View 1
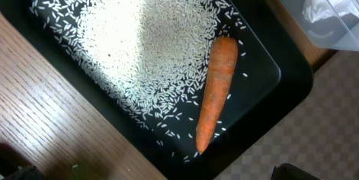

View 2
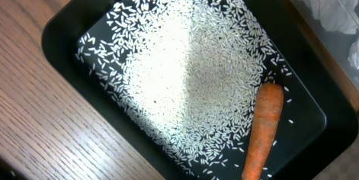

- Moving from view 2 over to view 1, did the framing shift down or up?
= down
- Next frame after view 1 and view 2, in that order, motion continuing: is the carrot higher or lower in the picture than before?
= lower
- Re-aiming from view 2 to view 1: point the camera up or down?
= down
